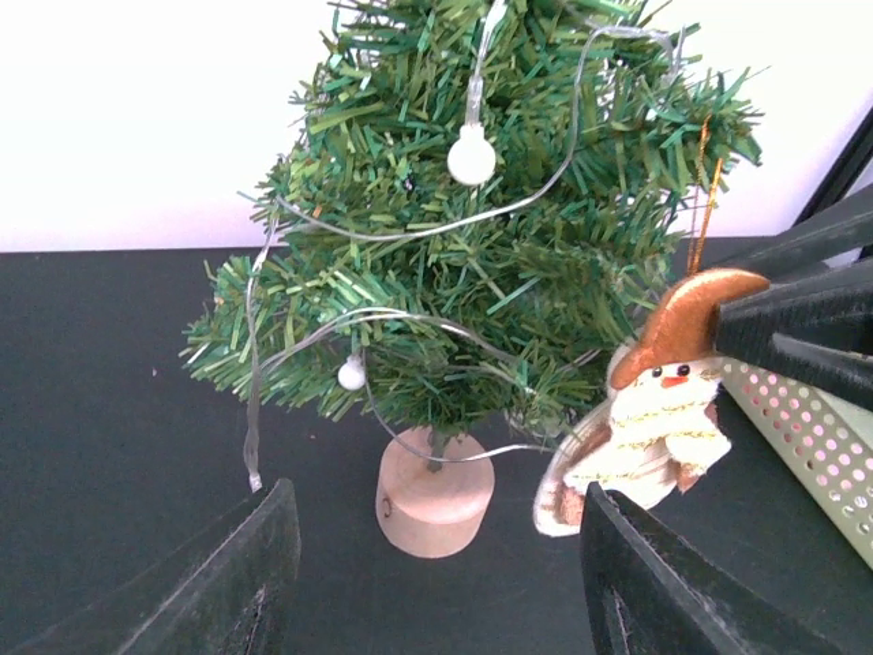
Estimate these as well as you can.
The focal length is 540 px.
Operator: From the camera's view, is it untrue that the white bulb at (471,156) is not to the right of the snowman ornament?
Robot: no
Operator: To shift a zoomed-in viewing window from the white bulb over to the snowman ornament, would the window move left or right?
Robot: right
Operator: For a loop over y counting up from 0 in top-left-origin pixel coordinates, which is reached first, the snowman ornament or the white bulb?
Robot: the white bulb
